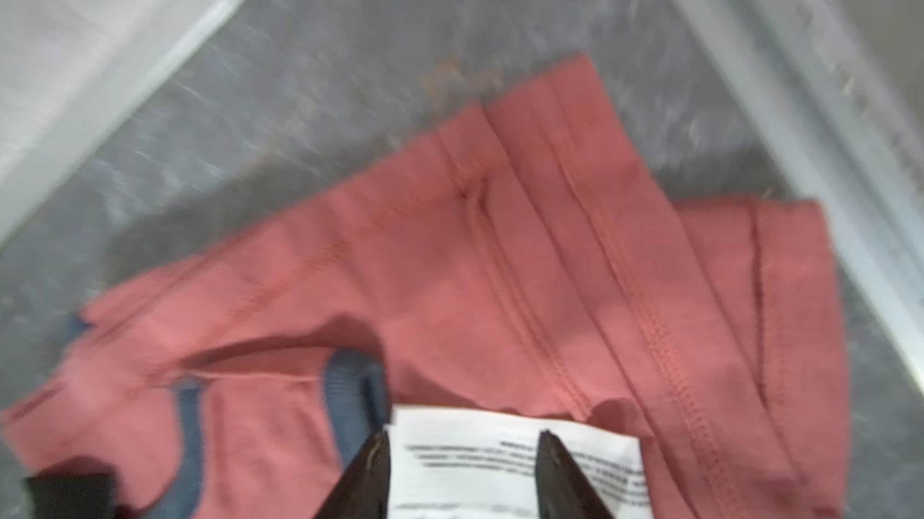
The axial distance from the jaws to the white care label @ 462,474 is 2 centimeters.
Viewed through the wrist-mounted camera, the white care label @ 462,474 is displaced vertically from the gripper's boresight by 4 centimeters down.
